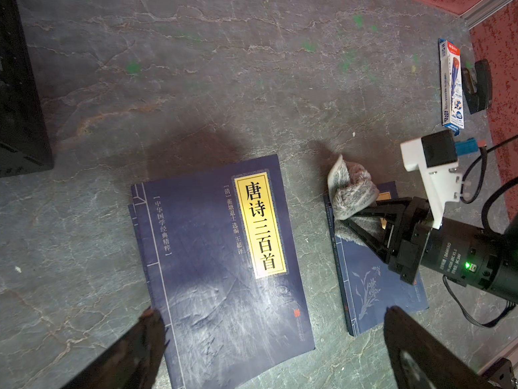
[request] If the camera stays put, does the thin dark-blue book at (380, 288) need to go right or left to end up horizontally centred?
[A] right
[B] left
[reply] B
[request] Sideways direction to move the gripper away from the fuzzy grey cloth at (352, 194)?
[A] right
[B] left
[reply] B
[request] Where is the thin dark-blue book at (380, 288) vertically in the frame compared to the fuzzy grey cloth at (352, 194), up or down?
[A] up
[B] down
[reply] B
